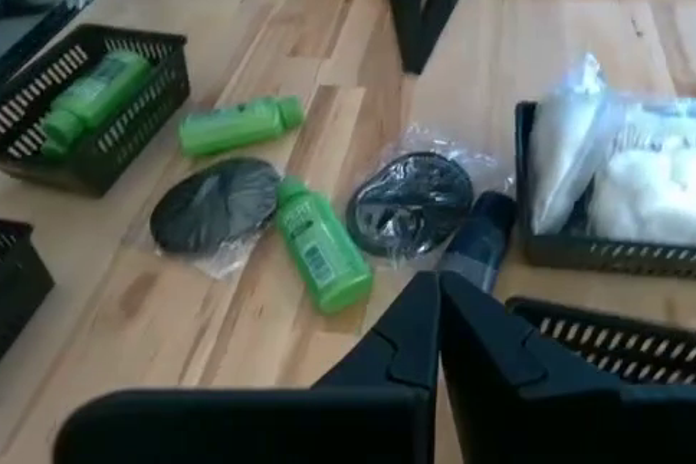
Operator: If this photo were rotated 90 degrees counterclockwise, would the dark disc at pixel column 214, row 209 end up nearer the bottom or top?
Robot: bottom
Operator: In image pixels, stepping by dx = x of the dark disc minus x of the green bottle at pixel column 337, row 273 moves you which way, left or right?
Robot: left
